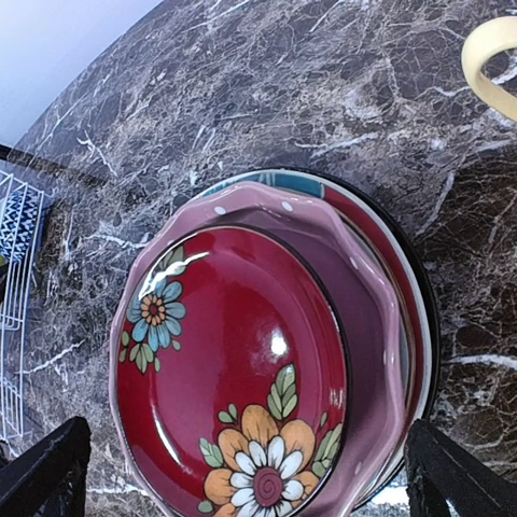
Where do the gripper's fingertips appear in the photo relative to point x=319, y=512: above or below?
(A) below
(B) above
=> (B)
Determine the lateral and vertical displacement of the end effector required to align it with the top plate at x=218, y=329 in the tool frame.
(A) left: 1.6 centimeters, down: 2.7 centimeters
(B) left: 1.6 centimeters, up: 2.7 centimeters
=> (A)
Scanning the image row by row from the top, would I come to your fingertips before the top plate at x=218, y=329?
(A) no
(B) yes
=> (A)
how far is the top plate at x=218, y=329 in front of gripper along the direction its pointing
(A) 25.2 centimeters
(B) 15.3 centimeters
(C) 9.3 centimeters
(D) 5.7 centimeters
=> (C)
